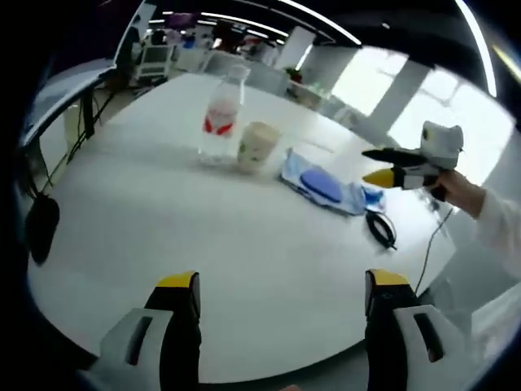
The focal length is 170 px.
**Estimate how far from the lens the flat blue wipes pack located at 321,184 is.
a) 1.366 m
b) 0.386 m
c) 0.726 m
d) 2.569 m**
b)

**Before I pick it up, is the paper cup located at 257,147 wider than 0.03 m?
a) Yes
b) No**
a)

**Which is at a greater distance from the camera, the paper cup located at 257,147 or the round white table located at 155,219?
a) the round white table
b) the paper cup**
b)

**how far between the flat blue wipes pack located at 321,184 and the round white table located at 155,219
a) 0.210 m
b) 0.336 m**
b)

